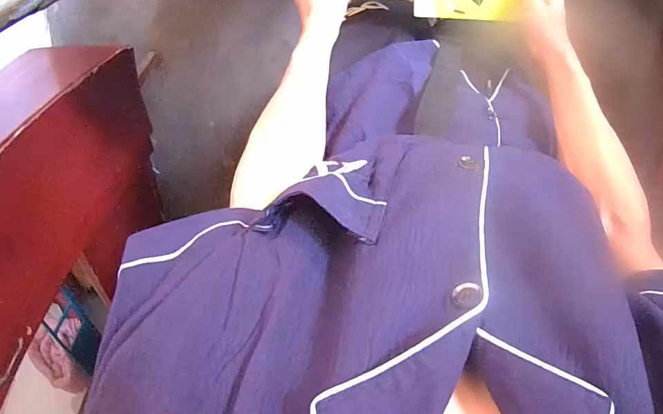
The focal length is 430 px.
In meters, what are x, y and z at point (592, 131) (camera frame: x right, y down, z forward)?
(0.269, -0.076, 0.376)

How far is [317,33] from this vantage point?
0.49m

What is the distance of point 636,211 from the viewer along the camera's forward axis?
32.9 centimetres

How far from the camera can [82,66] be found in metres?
1.20

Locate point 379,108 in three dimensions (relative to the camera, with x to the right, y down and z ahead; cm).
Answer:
(5.1, -10.7, 45.1)

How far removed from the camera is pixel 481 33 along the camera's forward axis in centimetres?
62.8

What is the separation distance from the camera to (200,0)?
1.26 m

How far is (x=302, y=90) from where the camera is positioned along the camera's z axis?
462mm

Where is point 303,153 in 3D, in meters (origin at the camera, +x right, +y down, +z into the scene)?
(-0.029, -0.054, 0.431)

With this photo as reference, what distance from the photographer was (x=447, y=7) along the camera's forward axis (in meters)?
0.52

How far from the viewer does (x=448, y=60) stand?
488 millimetres

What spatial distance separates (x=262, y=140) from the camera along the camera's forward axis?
16.59 inches
